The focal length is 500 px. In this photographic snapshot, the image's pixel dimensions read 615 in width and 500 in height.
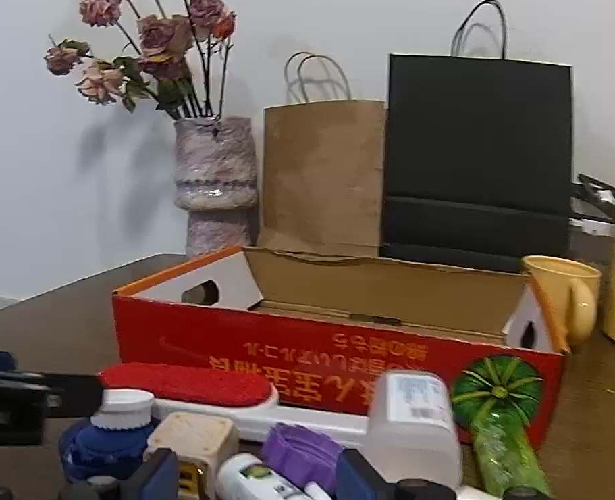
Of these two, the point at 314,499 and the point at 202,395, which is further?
the point at 202,395

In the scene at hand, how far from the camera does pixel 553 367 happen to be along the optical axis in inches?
10.67

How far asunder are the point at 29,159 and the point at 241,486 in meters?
1.094

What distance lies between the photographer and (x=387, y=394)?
0.232 metres

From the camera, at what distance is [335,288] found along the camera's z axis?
21.71 inches

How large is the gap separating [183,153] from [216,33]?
0.738ft

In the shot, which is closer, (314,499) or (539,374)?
(314,499)

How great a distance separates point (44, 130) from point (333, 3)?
70.2cm

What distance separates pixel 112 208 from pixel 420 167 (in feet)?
2.100

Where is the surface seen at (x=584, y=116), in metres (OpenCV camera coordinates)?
(0.412, -0.214, 0.651)

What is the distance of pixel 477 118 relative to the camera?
615 mm

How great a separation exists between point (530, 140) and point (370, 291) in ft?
0.965

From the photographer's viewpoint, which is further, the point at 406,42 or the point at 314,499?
the point at 406,42

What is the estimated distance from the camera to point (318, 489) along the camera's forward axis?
21.2 cm

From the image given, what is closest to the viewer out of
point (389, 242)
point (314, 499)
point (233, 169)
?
point (314, 499)

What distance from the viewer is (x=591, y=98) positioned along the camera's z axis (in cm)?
64.2

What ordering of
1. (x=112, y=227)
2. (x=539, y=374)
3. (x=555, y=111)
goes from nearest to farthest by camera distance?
(x=539, y=374) < (x=555, y=111) < (x=112, y=227)

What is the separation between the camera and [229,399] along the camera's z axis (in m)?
0.295

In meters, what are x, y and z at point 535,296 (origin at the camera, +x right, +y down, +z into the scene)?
(0.206, 0.035, 0.419)

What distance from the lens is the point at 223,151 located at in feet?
2.459

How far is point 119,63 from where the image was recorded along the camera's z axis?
0.756 m

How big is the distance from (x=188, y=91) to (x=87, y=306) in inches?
14.38

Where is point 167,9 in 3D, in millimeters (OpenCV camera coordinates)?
(-249, -470, 855)
